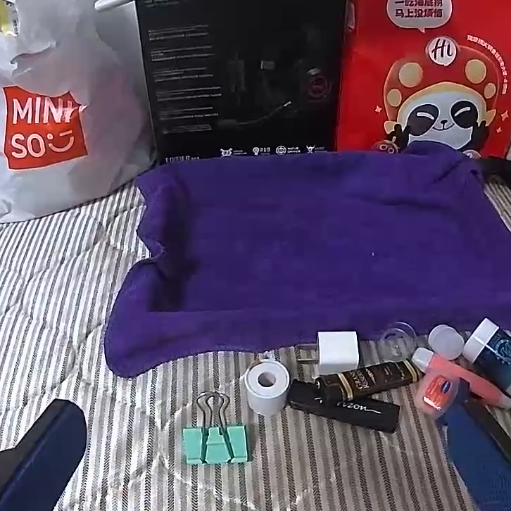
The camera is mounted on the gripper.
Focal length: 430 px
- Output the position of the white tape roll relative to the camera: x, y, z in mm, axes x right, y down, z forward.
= 0, 75, 293
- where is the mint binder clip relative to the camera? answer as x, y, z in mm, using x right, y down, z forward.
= -34, 109, 269
